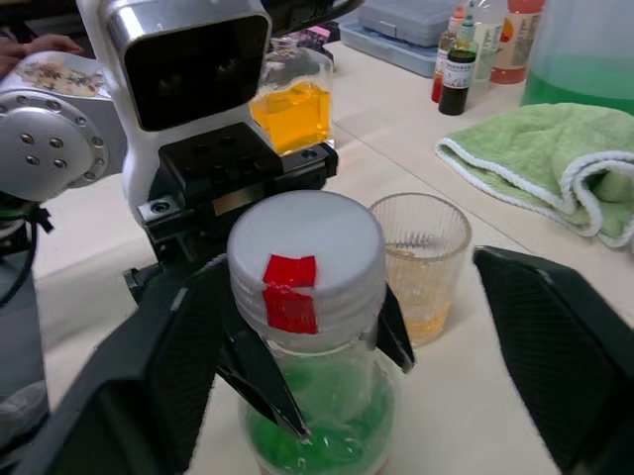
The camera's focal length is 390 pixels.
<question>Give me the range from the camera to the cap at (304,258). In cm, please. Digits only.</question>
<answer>8.7</answer>
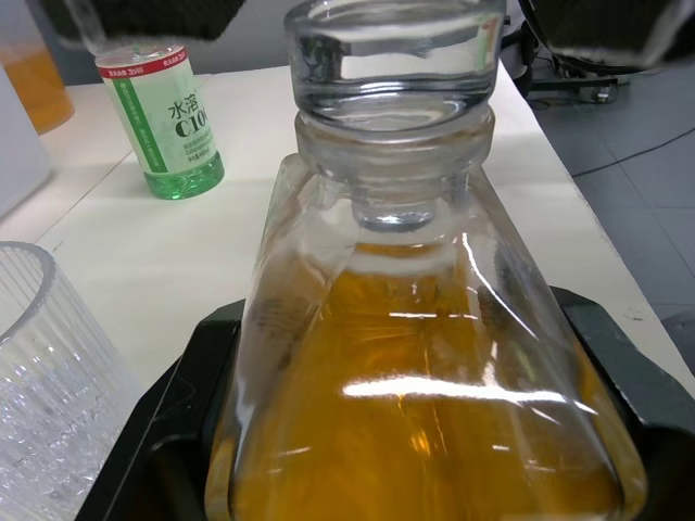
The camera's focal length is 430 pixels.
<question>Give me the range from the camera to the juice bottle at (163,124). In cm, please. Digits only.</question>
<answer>30.6</answer>
